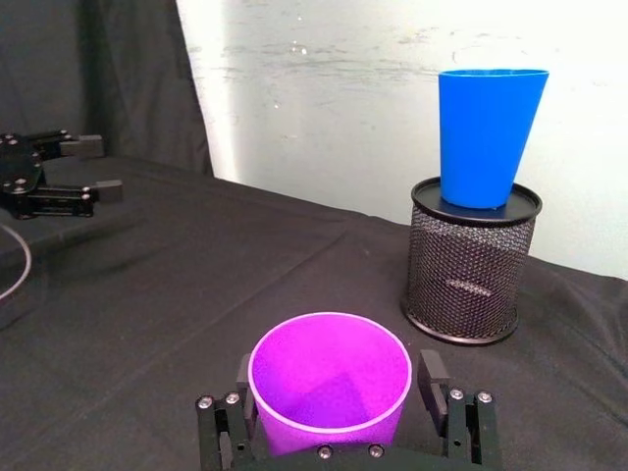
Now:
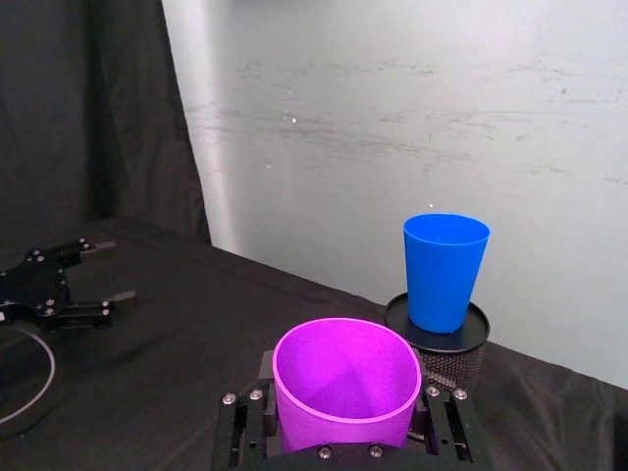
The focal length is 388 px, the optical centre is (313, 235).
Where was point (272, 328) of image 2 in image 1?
[279, 243]
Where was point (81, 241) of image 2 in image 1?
[63, 132]
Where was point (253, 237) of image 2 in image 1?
[260, 187]
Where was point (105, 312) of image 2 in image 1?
[85, 196]
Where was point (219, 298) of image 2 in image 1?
[221, 218]
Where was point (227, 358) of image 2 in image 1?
[228, 269]
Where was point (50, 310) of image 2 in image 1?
[20, 188]
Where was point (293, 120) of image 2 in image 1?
[303, 51]
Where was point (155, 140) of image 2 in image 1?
[156, 76]
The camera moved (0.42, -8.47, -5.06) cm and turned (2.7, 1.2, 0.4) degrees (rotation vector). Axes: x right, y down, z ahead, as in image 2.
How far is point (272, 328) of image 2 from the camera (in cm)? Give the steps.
Same point in image 1: (279, 243)
Lens distortion: small
With the camera's turn undone = (279, 243) rotated by (-2.7, -1.2, -0.4) degrees = (271, 262)
Disparity in y = 262 - 328 = -66 px
Pixels from centre = 262 - 235 = 27 px
Depth = (focal length * move down - pixels from centre * move ahead) / disparity = (388 * (-8.47) - 27 * (-5.06)) / (-66) = (-3286.36 - (-136.62)) / (-66) = -3149.74 / (-66) = 47.7 cm
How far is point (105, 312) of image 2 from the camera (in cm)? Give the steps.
Same point in image 1: (85, 196)
Lens distortion: small
With the camera's turn undone = (85, 196) rotated by (-2.7, -1.2, -0.4) degrees = (75, 216)
Disparity in y = 216 - 312 = -96 px
Pixels from centre = 216 - 235 = -19 px
Depth = (focal length * move down - pixels from centre * move ahead) / disparity = (388 * (-8.47) - (-19) * (-5.06)) / (-96) = (-3286.36 - 96.14) / (-96) = -3382.5 / (-96) = 35.2 cm
